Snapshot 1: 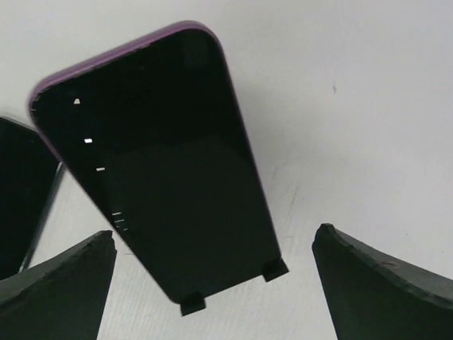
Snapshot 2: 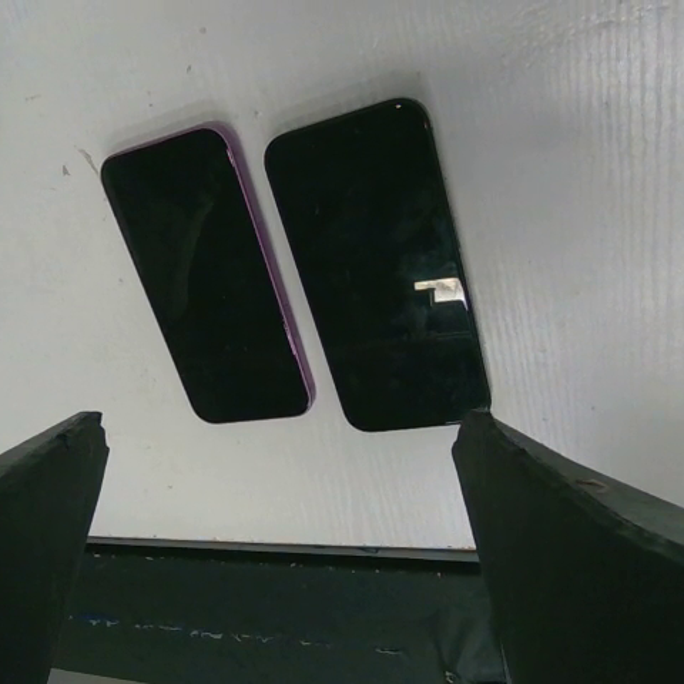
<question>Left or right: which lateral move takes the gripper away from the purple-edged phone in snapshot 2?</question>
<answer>Right</answer>
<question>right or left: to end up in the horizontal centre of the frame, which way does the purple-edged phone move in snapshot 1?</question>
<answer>Right</answer>
